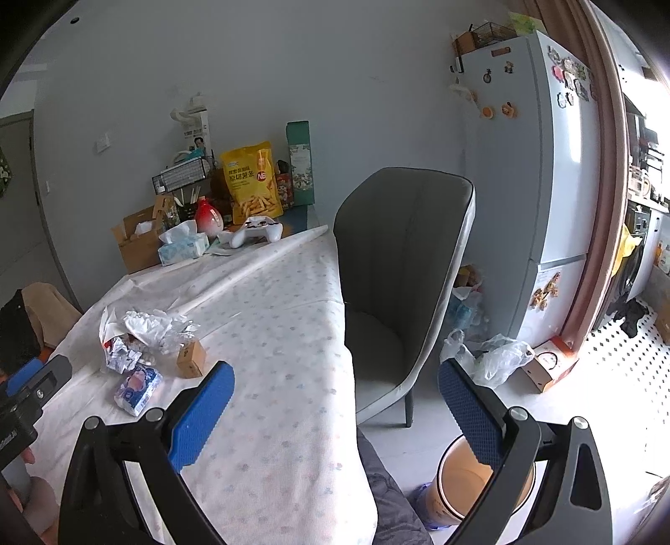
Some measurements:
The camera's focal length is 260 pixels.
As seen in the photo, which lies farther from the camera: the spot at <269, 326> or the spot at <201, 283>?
the spot at <201, 283>
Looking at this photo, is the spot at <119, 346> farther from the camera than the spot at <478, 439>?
yep
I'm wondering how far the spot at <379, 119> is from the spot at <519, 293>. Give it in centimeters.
approx. 92.6 cm
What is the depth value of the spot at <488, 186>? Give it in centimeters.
approx. 89.8 cm
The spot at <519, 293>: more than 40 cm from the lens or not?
yep
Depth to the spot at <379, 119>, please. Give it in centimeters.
approx. 92.5 cm
